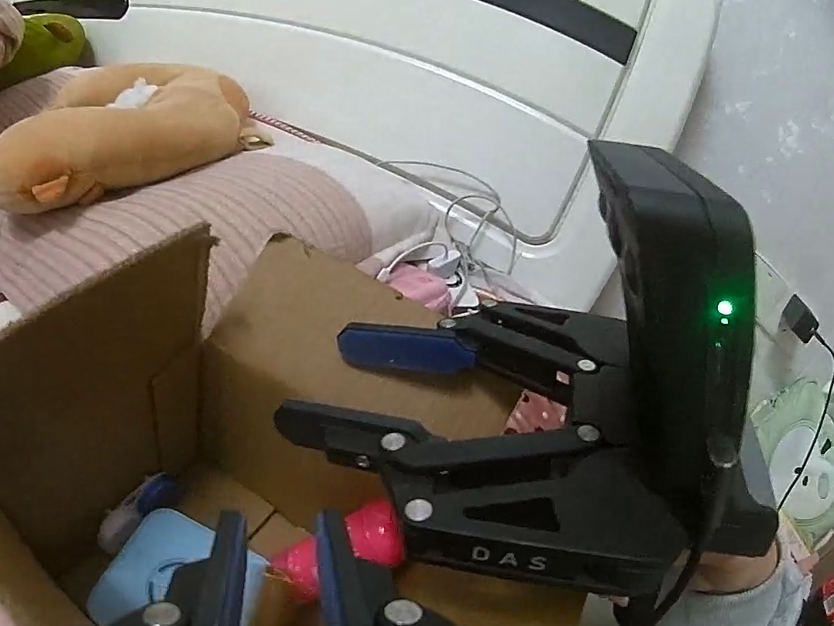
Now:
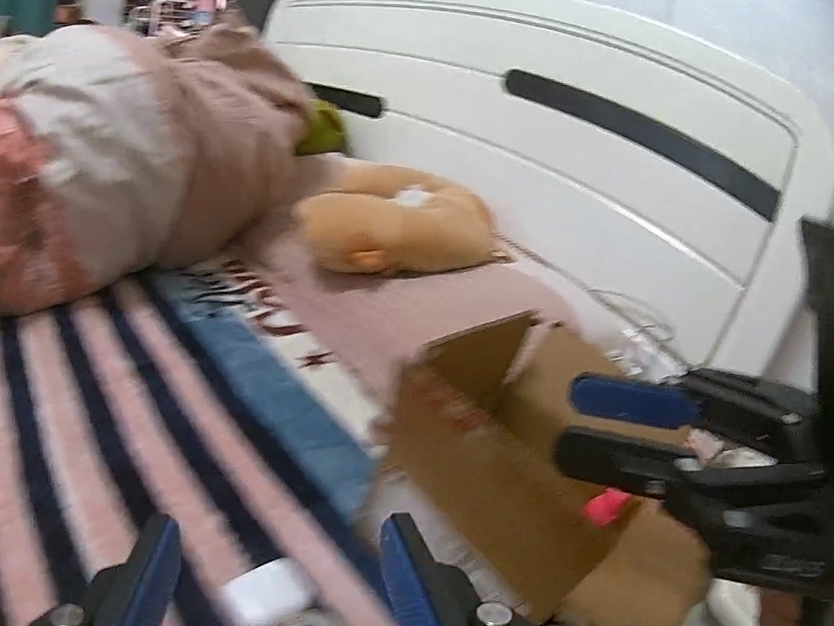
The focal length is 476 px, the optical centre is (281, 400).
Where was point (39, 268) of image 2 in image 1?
out of view
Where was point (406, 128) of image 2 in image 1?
[155, 21]
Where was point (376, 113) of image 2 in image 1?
[122, 12]
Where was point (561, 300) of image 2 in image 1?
[331, 185]
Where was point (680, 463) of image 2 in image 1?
moved
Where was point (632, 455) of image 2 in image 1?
moved
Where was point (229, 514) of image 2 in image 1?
out of view
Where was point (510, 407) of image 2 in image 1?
[219, 375]
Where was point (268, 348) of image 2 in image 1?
out of view
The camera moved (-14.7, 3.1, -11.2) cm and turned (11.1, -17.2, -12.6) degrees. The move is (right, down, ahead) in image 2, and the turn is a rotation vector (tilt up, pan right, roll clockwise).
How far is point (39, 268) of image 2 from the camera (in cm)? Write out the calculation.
Match in image 1: out of view, so can't triangulate
Depth by eye ≈ 50.9 cm
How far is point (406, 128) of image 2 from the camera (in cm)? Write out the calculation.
Match in image 1: (155, 21)
Lens distortion: too large to triangulate
Depth by eye ≈ 86.4 cm
